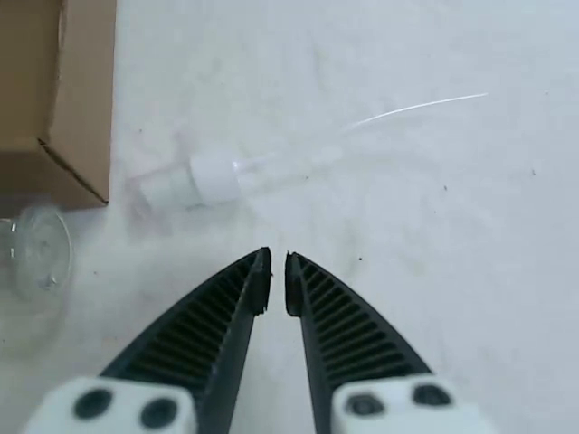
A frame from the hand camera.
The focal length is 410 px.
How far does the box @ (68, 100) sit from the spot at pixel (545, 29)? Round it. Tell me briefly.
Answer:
They're about 10 in apart.
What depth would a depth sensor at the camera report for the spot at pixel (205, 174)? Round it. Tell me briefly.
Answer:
It's roughly 7 in from the lens.
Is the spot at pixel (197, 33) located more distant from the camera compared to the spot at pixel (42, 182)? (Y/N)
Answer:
Y.
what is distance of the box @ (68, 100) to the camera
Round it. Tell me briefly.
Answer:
Somewhere near 6 in.
